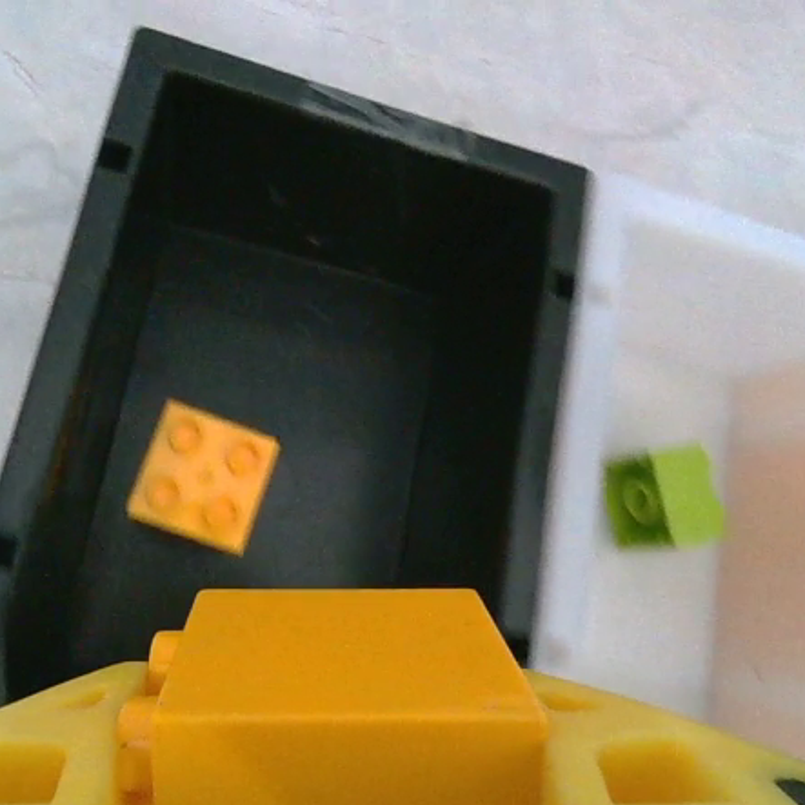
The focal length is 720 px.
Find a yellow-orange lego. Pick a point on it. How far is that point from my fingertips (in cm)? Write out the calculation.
Where the fingertips would meet: at (326, 708), depth ≈ 9.3 cm
Yellow-orange lego: at (208, 467), depth ≈ 18.8 cm
Forward = object depth - fingertip depth = 18.8 - 9.3 = 9.5 cm
Right of the fingertips ≈ -3.0 cm
Down from the fingertips ≈ -2.7 cm
Total distance = √(forward² + right² + down²) = √(9.5² + (-3.0)² + (-2.7)²) = 10.3 cm
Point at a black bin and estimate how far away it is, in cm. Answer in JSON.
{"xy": [317, 264], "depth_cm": 24.5}
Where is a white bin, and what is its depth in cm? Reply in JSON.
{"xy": [749, 340], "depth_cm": 23.9}
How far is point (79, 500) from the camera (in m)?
0.187
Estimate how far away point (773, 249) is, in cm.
19.4
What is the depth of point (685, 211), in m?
0.189
